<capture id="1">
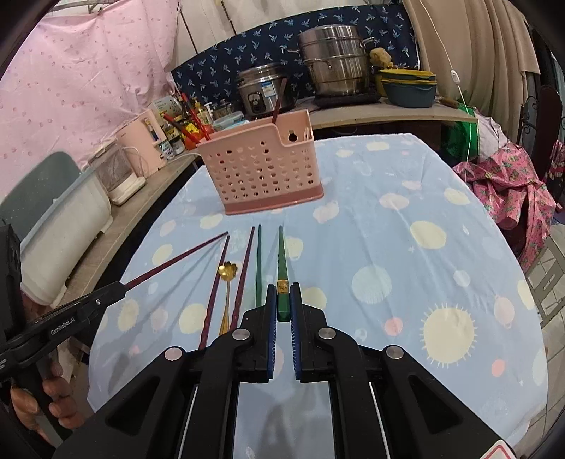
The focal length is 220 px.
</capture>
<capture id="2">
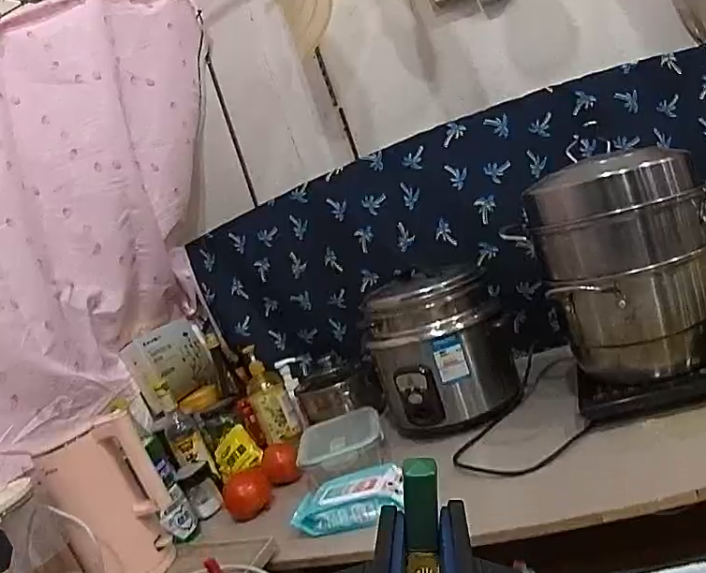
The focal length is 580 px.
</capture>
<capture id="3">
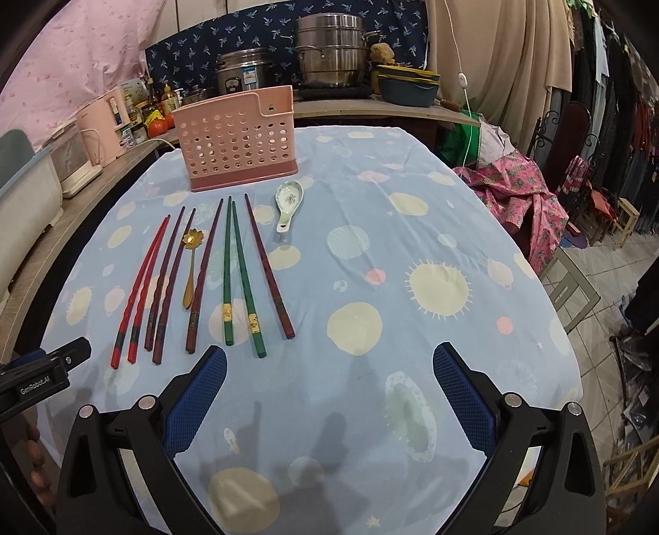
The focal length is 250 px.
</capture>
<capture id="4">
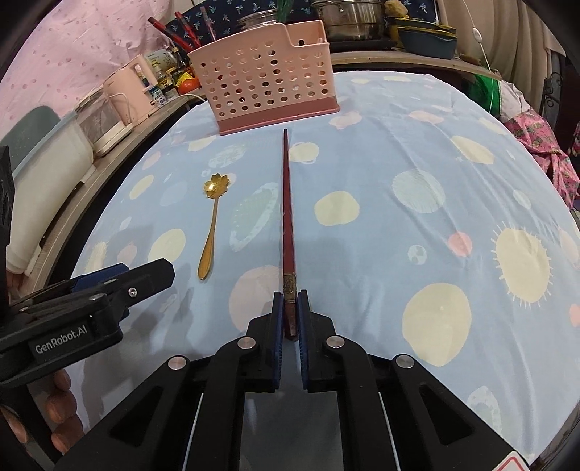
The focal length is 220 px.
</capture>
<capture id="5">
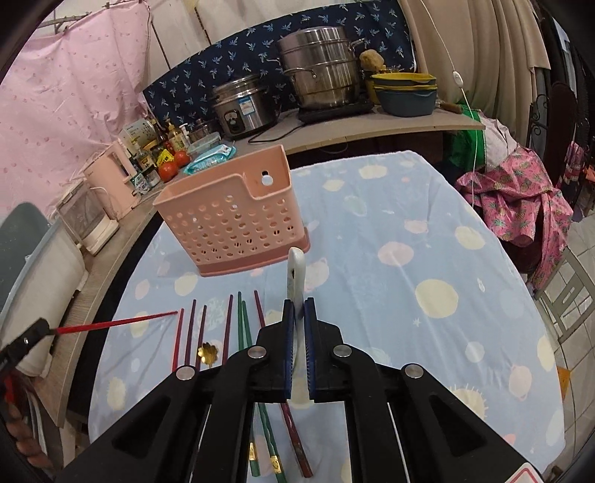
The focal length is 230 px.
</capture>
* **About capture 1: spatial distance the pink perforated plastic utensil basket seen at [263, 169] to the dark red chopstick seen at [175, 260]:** 0.217 meters
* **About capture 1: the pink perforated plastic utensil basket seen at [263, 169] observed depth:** 0.335 meters
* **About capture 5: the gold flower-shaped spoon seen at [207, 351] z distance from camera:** 0.246 meters
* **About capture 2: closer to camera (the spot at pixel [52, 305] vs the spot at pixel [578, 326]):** The spot at pixel [578, 326]
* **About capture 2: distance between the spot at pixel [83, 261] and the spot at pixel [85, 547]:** 0.616 meters
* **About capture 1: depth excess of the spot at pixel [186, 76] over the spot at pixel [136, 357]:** 0.771 meters
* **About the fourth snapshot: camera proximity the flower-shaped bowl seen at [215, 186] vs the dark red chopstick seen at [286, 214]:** The dark red chopstick
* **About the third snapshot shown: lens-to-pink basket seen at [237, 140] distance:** 0.323 meters
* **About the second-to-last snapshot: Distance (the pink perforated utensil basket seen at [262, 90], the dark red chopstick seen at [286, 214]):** 0.203 meters
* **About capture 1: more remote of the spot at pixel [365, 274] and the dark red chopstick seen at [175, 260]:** The dark red chopstick seen at [175, 260]
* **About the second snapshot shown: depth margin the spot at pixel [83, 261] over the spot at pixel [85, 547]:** 0.421 meters
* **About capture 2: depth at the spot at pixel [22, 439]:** 0.853 meters
